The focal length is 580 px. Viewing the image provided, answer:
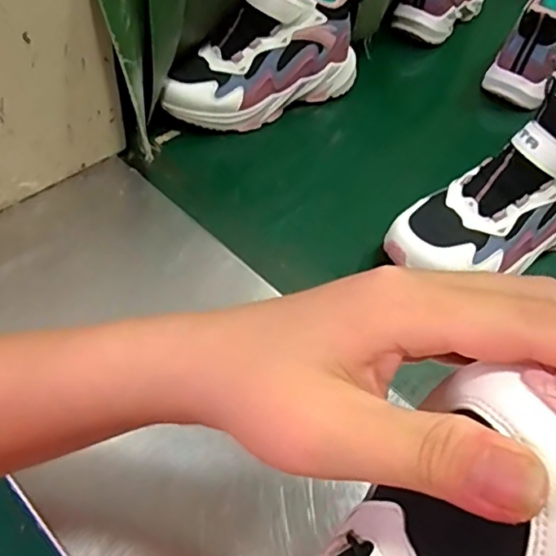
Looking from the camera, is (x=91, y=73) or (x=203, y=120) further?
(x=203, y=120)

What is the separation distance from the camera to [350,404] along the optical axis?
0.166 meters

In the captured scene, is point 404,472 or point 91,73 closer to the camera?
point 404,472

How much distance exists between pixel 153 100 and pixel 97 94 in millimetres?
71

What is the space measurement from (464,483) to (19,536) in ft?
3.555

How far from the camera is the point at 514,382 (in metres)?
0.162

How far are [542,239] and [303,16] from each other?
340 millimetres

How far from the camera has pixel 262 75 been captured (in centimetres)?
63.6

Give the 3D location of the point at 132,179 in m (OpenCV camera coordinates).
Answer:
(-0.140, -0.094, 0.556)

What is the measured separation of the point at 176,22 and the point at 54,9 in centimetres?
13.1

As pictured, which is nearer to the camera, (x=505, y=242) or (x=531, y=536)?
(x=531, y=536)

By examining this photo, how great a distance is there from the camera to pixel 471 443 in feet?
0.494

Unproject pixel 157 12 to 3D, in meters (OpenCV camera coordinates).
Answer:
(-0.109, -0.240, 0.519)

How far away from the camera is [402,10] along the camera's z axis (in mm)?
786

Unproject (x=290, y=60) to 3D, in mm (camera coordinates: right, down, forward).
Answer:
(14, -243, 643)

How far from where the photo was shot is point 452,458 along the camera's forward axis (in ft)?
0.497

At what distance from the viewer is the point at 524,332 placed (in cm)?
16.0

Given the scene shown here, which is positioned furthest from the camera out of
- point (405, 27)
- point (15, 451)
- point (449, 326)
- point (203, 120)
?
point (405, 27)

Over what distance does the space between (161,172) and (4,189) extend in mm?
160

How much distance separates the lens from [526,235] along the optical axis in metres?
0.525

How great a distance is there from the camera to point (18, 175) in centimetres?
50.3

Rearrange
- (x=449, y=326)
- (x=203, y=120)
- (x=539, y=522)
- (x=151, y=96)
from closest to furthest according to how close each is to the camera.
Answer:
1. (x=539, y=522)
2. (x=449, y=326)
3. (x=151, y=96)
4. (x=203, y=120)

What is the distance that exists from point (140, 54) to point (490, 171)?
33.3 cm
